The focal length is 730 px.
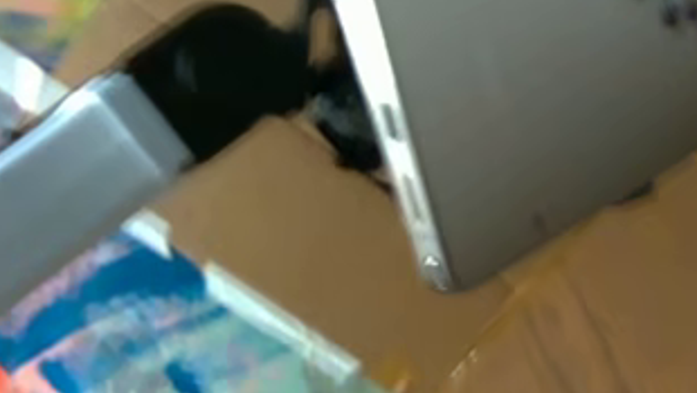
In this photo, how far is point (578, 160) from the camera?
175 millimetres

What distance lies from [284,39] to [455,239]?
0.196 metres

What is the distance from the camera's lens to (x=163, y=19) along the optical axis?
2.718 ft

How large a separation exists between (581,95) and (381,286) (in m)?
0.740

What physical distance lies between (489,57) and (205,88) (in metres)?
0.186

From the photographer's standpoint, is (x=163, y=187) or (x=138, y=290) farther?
(x=138, y=290)

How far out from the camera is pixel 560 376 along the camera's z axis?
689 millimetres

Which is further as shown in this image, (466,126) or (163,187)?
(163,187)

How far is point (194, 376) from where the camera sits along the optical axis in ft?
3.158

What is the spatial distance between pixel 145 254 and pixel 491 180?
0.815 meters

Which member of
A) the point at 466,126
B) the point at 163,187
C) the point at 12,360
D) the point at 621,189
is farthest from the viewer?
the point at 12,360

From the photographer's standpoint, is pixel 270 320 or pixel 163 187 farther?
pixel 270 320

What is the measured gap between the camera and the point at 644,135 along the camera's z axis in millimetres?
193

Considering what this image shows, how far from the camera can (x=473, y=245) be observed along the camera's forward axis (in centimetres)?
15.4

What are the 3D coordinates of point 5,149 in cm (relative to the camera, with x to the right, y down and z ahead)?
(-14.3, -2.0, 32.6)

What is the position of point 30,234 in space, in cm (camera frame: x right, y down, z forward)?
(-13.4, 1.6, 32.9)

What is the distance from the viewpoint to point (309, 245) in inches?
35.38

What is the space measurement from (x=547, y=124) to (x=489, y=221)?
0.031 metres

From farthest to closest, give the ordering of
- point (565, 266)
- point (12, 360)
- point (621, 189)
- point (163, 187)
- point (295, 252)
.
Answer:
point (12, 360) > point (295, 252) > point (565, 266) > point (163, 187) > point (621, 189)

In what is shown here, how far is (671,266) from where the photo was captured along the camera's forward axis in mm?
636

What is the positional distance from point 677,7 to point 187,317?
0.817 meters

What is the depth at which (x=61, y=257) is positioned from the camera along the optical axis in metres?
0.335

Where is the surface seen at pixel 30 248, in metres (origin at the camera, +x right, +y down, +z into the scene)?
(-0.135, 0.022, 0.330)
